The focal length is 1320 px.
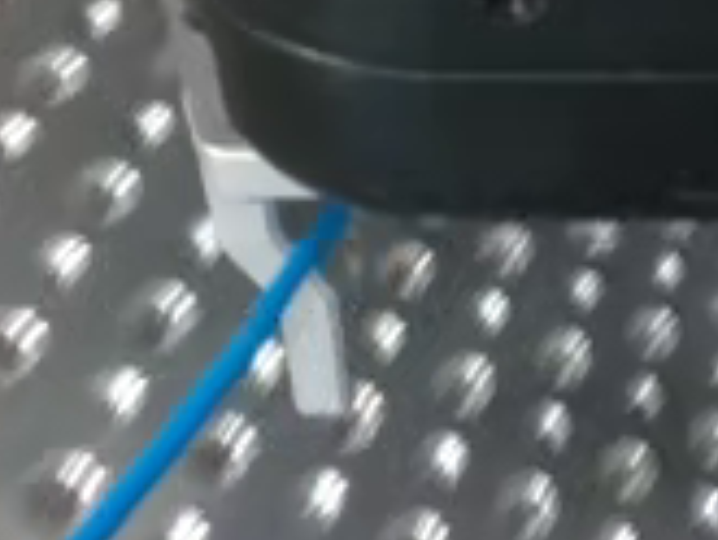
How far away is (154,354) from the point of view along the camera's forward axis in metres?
0.17

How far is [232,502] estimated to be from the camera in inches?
6.46

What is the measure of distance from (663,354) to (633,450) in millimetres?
22

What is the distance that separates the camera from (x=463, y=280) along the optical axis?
0.20 metres

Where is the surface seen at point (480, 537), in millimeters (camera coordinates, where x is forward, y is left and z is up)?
(176, -16, -36)

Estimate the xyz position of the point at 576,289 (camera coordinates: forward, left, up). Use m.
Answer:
(0.211, -0.035, -0.003)

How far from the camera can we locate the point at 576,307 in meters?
0.21

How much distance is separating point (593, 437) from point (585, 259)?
0.03 meters

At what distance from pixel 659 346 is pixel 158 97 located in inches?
3.44

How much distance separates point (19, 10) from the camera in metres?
0.20

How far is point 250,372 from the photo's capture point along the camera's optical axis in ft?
0.58

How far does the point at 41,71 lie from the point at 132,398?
0.172 ft

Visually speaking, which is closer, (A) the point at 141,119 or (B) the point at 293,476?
(B) the point at 293,476

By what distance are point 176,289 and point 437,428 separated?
0.132 ft

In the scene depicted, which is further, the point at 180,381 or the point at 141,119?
the point at 141,119

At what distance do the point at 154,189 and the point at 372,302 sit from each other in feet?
0.11

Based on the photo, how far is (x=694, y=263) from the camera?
0.744 ft

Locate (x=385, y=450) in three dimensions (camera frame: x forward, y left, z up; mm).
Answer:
(178, -3, -24)

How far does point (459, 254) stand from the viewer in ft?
0.67

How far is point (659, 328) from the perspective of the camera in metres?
0.21
